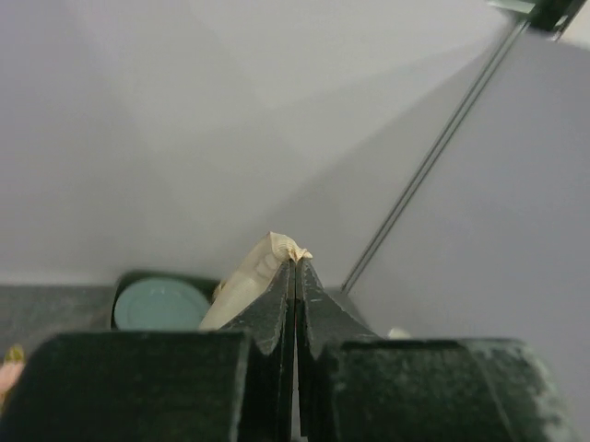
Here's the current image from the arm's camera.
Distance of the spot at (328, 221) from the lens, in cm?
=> 109.1 cm
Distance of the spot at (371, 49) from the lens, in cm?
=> 81.0 cm
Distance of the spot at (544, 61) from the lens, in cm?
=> 88.1 cm
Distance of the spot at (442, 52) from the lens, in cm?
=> 89.4 cm
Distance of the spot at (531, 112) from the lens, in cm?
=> 89.0 cm
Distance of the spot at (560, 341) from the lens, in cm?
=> 78.4 cm
